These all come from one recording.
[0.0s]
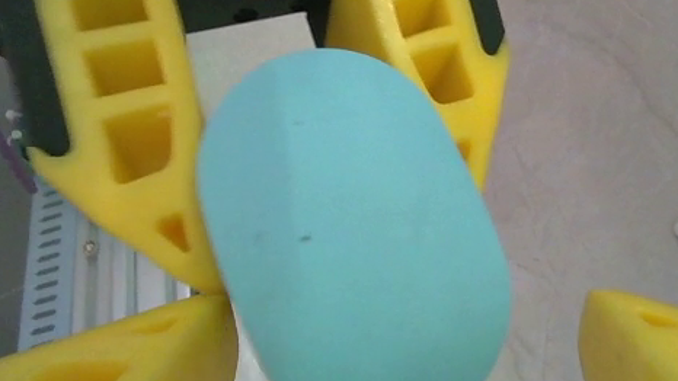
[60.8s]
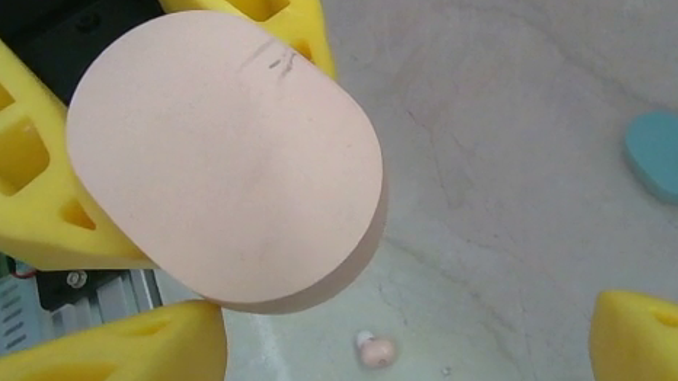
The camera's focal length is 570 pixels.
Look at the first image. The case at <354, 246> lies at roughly 8cm from the camera.
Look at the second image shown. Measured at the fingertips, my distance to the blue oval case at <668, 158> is 31cm.
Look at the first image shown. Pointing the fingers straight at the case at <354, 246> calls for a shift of 1cm left and 2cm up.
